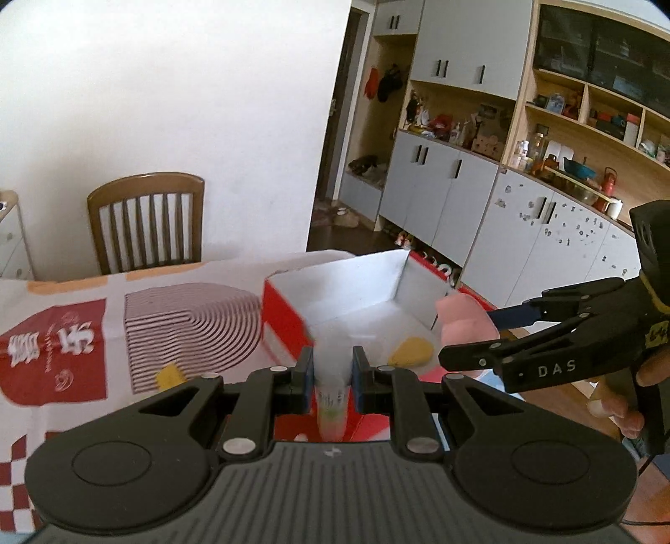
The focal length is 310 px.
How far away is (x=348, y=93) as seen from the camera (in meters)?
2.72

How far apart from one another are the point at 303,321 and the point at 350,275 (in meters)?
0.17

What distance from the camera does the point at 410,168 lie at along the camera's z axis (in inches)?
93.65

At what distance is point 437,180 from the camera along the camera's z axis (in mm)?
2188

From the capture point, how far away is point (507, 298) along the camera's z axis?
187.1cm

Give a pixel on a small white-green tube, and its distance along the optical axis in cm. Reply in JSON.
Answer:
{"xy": [332, 406], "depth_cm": 13.3}

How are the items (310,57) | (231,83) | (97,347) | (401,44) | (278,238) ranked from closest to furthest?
(97,347) < (231,83) < (310,57) < (278,238) < (401,44)

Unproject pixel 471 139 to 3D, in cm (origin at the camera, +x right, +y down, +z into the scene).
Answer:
(111.1, -110.1, 213.4)

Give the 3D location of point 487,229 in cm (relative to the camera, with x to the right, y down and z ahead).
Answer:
(105.3, -32.7, 191.4)

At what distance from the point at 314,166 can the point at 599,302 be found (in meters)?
1.32

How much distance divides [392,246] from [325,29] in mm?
1953

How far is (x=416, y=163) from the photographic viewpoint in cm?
232.3

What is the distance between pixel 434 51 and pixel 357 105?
1.05 m

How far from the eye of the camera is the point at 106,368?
0.33m

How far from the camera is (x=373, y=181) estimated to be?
2.84 meters

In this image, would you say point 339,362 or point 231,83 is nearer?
point 339,362

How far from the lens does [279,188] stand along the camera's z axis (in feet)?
4.30

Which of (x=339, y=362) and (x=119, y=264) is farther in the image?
(x=119, y=264)
